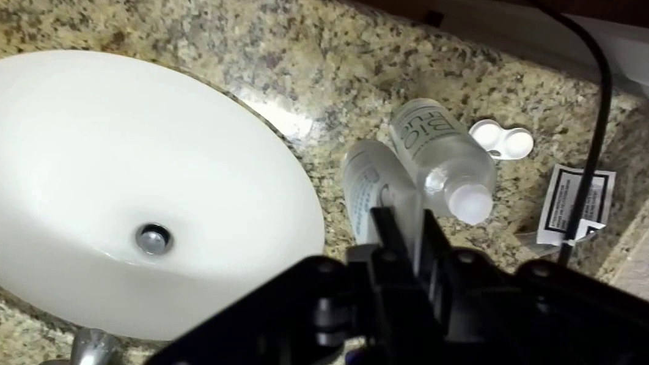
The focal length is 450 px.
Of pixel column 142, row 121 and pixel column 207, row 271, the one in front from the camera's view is pixel column 142, row 121.
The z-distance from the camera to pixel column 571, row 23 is fifty-two centimetres.
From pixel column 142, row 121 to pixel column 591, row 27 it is fifty-four centimetres.
